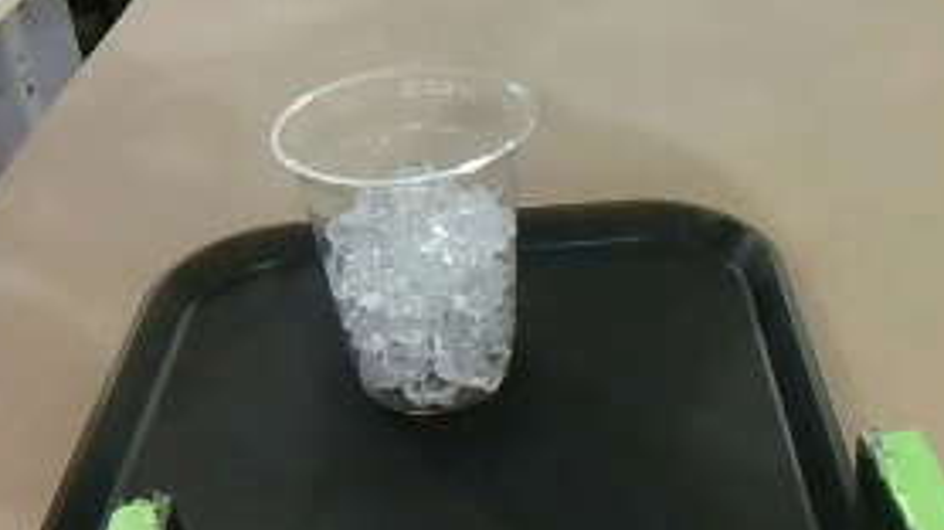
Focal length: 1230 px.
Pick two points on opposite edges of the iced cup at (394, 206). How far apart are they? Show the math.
Real size ≈ 12.2 cm
Edges: (376, 400), (408, 68)
Size in the image = sqrt((408 - 376)^2 + (400 - 68)^2) = 334 px
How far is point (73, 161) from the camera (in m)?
0.660
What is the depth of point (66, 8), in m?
2.269
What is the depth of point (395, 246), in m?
0.396
